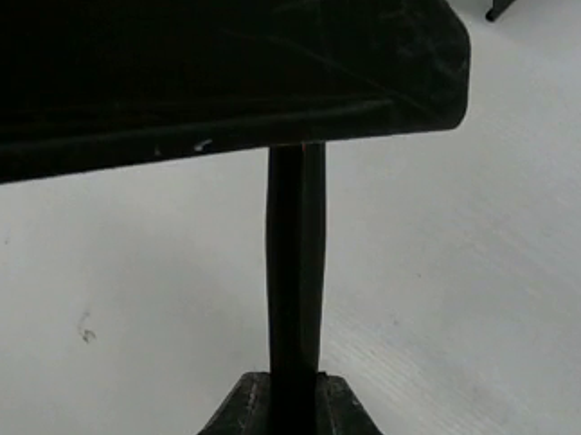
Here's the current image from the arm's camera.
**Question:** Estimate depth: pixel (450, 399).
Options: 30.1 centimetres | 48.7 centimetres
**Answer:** 30.1 centimetres

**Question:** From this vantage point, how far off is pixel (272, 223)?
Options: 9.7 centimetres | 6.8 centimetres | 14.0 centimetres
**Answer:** 14.0 centimetres

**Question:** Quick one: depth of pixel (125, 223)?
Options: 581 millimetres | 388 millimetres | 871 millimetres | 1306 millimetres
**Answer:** 388 millimetres

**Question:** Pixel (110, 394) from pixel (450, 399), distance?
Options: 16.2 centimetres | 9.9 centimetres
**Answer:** 16.2 centimetres

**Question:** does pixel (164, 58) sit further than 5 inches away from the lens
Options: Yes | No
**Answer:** No

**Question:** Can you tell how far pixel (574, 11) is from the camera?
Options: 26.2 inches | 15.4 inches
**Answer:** 15.4 inches

